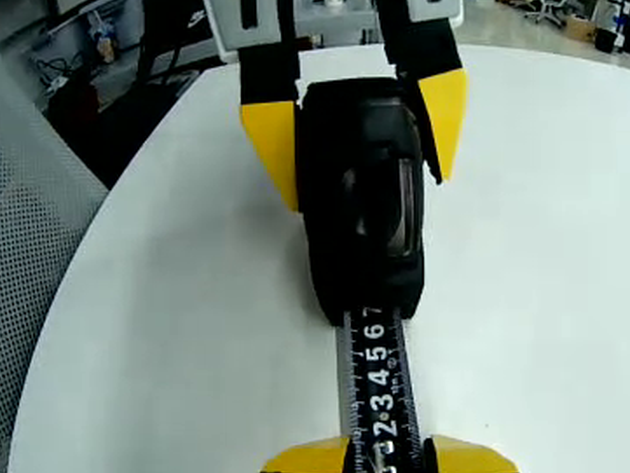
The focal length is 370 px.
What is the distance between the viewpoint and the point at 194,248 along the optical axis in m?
0.21

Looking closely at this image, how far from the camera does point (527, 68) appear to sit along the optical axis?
0.36m

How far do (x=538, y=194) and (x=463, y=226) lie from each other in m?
0.06

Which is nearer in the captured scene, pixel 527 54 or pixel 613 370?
pixel 613 370

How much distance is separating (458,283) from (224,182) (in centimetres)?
16.9

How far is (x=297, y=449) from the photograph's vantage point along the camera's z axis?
91 mm

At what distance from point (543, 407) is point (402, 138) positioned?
11.6 cm

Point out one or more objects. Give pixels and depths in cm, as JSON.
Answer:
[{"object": "tape measure", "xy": [360, 196], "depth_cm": 12.2}]

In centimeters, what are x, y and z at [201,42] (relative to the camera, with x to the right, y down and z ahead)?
(-32.2, -51.8, 86.9)

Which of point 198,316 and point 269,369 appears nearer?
point 269,369

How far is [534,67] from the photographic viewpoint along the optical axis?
0.37m

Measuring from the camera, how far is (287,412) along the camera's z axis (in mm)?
132

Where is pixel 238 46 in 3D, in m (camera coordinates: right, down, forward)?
(-0.031, -0.072, 0.126)

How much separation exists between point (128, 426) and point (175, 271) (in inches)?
3.50

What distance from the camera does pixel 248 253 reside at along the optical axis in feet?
0.65

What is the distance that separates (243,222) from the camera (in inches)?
8.54

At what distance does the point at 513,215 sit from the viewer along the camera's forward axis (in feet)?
0.62

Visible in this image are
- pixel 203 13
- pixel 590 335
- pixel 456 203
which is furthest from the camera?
pixel 203 13
